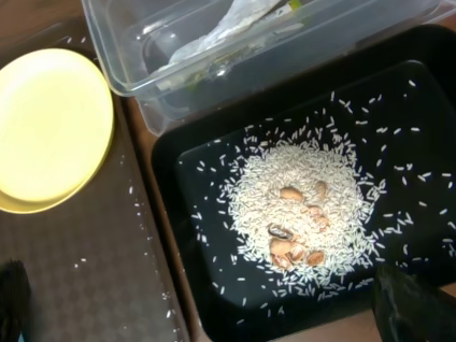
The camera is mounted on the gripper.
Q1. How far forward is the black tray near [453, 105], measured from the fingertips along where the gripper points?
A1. About 22 centimeters.

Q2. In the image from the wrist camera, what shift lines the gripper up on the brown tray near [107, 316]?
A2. Move 8 centimeters to the left and 19 centimeters down.

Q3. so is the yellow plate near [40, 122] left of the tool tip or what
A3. Yes

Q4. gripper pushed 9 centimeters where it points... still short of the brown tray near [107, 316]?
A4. Yes

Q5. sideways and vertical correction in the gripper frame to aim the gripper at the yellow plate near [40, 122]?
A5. Aligning the claw with the yellow plate near [40, 122] in the end effector's frame takes 18 centimeters to the left and 5 centimeters down.

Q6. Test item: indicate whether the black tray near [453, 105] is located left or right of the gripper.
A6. The answer is right.

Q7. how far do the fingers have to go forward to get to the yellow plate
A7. Still 30 centimeters.

